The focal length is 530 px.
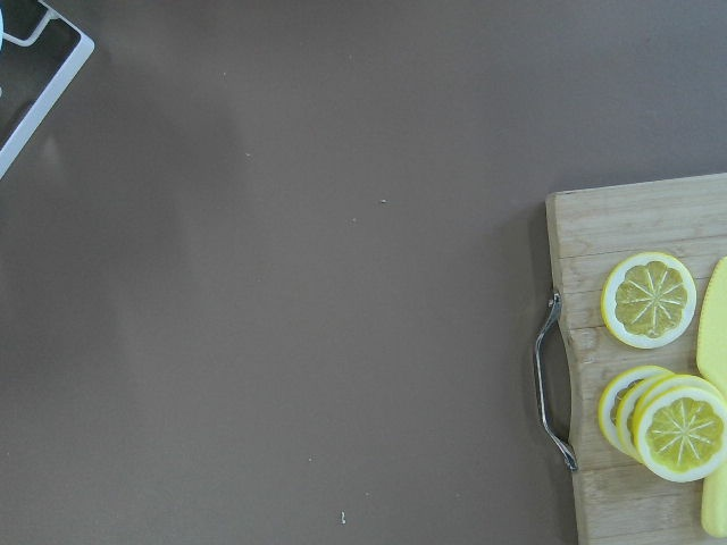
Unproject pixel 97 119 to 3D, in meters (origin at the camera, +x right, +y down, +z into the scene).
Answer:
(-0.168, -0.098, 0.333)

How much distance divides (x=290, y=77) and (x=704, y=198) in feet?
0.874

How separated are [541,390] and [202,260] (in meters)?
0.232

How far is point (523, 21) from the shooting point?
0.333 meters

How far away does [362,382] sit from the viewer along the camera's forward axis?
34.1 cm

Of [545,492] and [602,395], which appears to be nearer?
[602,395]

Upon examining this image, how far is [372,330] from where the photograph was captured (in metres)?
0.340

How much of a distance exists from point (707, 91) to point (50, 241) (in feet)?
1.408

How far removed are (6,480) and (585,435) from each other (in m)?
0.372

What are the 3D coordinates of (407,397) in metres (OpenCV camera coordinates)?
(0.028, 0.079, 0.342)

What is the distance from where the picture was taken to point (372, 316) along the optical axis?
13.36 inches

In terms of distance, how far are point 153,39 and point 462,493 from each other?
13.82 inches

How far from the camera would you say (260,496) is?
1.127ft

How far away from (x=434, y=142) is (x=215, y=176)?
0.141 metres

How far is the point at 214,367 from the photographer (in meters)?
0.340

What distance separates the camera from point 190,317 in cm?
33.8

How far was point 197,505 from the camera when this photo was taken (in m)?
0.343

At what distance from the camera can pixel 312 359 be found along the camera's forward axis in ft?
1.116

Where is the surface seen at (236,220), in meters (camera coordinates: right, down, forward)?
(-0.081, -0.035, 0.336)
